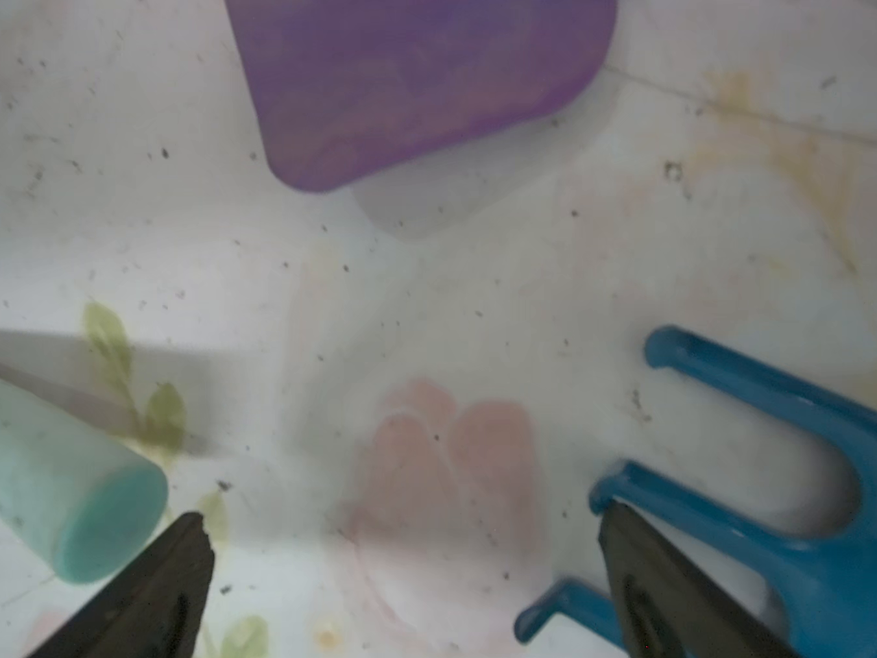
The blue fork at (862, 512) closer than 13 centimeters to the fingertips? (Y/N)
Y
